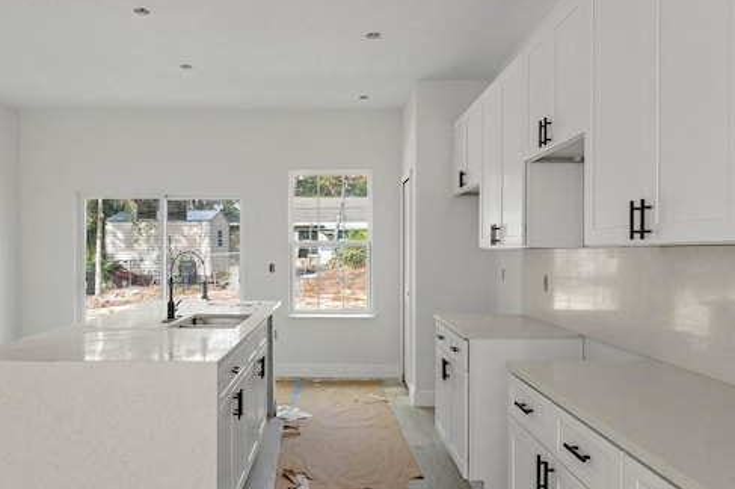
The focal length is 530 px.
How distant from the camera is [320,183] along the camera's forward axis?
18.5ft

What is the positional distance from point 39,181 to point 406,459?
187 inches

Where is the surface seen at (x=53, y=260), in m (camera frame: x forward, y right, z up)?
(5.46, -3.37, -0.17)

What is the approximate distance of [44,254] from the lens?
215 inches

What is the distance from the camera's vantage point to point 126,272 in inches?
221

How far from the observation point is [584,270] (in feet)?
9.46

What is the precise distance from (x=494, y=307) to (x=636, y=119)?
288cm

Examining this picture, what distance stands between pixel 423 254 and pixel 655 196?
2921mm

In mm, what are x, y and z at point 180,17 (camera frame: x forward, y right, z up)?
(3279, -1181, 1429)

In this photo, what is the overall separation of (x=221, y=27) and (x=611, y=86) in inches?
99.9

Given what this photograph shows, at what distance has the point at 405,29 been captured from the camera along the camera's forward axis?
140 inches

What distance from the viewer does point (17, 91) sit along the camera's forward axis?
4.75 m

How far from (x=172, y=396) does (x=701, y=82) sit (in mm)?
1991

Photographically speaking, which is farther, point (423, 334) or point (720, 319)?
point (423, 334)

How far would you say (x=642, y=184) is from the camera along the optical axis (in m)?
1.74

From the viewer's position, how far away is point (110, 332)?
8.58 ft

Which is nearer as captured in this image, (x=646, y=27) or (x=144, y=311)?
(x=646, y=27)

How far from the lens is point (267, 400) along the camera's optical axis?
4107 mm

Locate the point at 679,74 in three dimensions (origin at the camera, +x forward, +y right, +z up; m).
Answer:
(1.56, 0.88, 0.48)

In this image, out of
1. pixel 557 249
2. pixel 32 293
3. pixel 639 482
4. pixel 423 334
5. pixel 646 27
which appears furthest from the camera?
pixel 32 293

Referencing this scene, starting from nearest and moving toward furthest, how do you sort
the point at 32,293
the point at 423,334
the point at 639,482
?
the point at 639,482 → the point at 423,334 → the point at 32,293

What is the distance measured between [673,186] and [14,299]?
597cm

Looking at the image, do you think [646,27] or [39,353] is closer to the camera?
[646,27]
